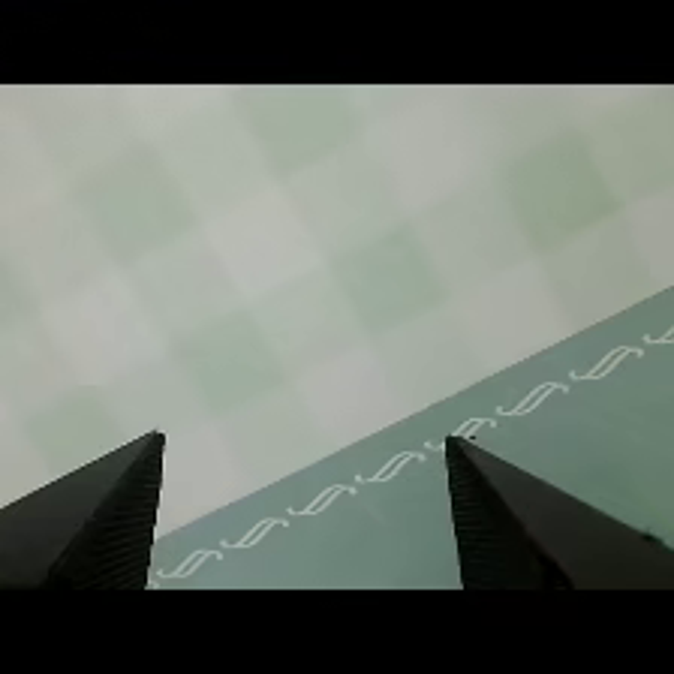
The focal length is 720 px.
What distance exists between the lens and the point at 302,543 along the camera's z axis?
0.333m

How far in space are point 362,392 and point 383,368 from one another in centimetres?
1.4

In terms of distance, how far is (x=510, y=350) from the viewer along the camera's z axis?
0.313m

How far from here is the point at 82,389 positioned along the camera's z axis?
12.41 inches

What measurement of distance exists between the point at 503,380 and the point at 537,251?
0.057 meters

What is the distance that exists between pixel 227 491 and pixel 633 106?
237 millimetres

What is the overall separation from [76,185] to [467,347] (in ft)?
0.581

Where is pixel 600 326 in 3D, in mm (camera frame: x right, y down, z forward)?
(123, -9, 311)

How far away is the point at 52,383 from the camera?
0.314m

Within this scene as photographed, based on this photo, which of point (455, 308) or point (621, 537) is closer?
point (621, 537)

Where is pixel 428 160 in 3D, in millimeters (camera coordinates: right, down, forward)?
(47, -77, 295)

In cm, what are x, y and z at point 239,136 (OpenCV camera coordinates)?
(-3.0, -8.5, 29.2)

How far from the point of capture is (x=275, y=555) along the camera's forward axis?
0.335 meters

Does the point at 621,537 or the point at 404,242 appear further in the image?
the point at 404,242

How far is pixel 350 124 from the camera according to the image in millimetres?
292

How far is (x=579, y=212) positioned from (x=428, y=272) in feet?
0.219

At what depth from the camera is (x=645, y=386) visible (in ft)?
1.037

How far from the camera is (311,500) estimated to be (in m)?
0.329

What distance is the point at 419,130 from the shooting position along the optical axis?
29.2 centimetres

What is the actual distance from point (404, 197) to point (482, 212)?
3.3cm

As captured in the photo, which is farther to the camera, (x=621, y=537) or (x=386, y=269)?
(x=386, y=269)
